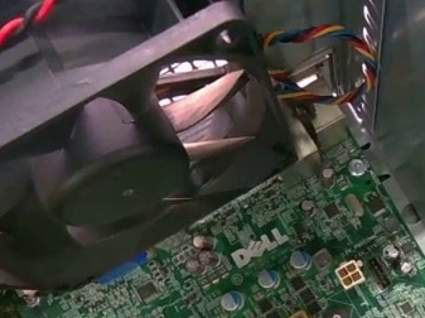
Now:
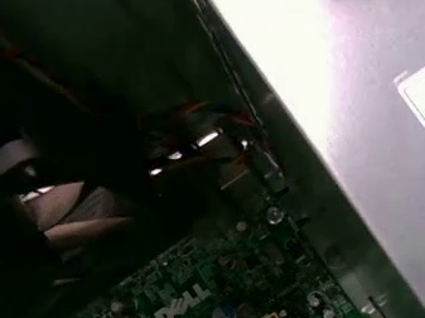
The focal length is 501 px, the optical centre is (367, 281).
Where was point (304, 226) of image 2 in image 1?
[384, 182]
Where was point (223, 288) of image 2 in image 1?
[302, 235]
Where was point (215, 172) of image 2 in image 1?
[311, 114]
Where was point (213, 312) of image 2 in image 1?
[291, 256]
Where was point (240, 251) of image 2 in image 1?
[320, 200]
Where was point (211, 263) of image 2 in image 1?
[291, 209]
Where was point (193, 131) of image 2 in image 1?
[297, 70]
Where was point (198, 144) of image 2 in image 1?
[298, 85]
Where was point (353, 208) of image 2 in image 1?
out of view
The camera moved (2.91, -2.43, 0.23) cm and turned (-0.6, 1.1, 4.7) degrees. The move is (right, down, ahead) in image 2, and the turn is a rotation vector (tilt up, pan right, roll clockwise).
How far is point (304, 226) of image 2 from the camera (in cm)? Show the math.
In image 1: (384, 182)
Lens distortion: small
Without the rotation = (384, 182) rotated by (0.6, -1.1, -4.7) degrees = (366, 176)
Parallax in x = 366 - 304 = 62 px
Pixels from centre = 366 - 367 = -1 px
Depth = (focal length * move right - pixels from centre * move ahead) / parallax = (501 * 2.91 - (-1) * 0.23) / 62 = (1457.91 - (-0.23)) / 62 = 1458.14 / 62 = 23.5 cm
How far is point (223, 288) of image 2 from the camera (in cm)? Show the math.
In image 1: (302, 235)
Lens distortion: small
Without the rotation = (302, 235) rotated by (0.6, -1.1, -4.7) degrees = (288, 235)
Parallax in x = 288 - 223 = 65 px
Pixels from centre = 288 - 367 = -79 px
Depth = (focal length * move right - pixels from centre * move ahead) / parallax = (501 * 2.91 - (-79) * 0.23) / 65 = (1457.91 - (-18.17)) / 65 = 1476.08 / 65 = 22.7 cm
